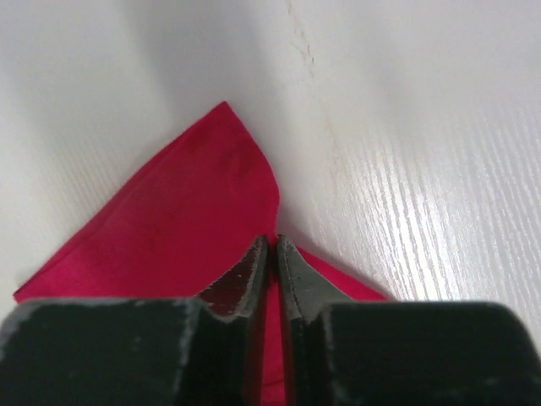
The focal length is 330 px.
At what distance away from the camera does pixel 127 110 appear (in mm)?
160

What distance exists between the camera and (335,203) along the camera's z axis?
159 mm

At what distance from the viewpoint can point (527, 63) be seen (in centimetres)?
13.9

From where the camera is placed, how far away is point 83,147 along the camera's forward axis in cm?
16.6

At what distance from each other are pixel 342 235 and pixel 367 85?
7.1 cm

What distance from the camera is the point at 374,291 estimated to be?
16.6cm

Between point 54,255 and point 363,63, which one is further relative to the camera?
point 54,255

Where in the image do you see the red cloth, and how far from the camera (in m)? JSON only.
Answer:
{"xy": [186, 211], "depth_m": 0.173}

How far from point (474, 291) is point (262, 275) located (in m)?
0.120

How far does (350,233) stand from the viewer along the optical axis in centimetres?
16.1

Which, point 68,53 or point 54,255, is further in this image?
point 54,255

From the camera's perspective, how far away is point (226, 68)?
152 mm

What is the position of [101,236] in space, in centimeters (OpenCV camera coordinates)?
(-9.6, 1.7, 18.2)

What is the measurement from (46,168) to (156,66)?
8.0 centimetres

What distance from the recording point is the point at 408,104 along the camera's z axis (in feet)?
0.483

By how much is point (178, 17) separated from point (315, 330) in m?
0.157

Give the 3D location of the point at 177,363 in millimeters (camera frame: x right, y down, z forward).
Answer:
(-9, 15, 31)
